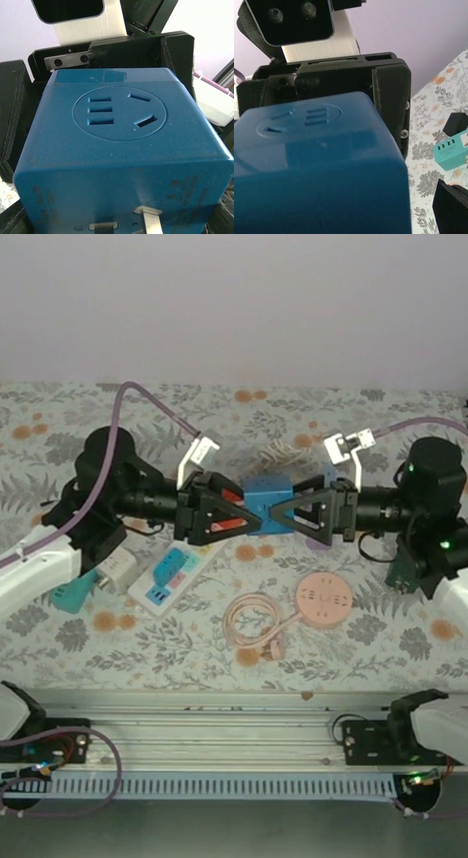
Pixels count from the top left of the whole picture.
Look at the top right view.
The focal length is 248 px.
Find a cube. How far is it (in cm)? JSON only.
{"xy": [298, 173], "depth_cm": 5.6}
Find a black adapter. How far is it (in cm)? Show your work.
Location: (456, 123)
Endpoints: (450, 136), (463, 112)
Size in pixels = √((463 - 450)² + (136 - 112)²) = 27 px
Real size ≈ 5.8 cm
Depth = focal length × real size / size in pixels = 248 × 5.8 / 27 = 53.3 cm
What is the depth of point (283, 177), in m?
0.06
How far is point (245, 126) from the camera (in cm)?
8.7
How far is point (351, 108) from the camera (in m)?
0.09
